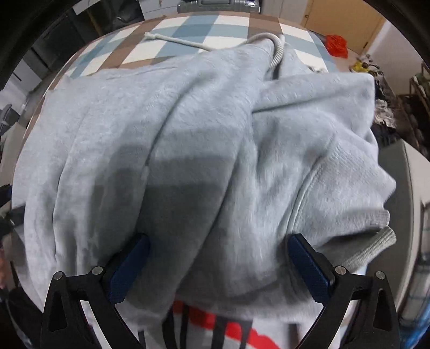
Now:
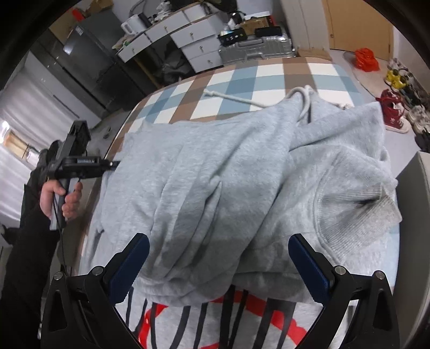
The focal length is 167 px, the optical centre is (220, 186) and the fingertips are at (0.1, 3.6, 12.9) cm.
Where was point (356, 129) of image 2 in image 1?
[341, 98]
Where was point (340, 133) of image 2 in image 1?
[320, 98]
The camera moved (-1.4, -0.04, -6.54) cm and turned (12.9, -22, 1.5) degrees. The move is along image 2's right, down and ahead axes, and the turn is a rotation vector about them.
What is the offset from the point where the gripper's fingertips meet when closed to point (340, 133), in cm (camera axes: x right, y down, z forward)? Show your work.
Same point in image 1: (320, 98)
Lens distortion: too large to triangulate
Estimated depth ≈ 15.7 cm
Right of the camera ≈ 14.5 cm
Down from the camera ≈ -6.4 cm
From the fingertips = (right, down, depth) − fingertips = (14.5, -6.4, 15.7) − (0.1, 3.6, 12.9) = (14.4, -10.0, 2.8) cm
Between the fingers? no
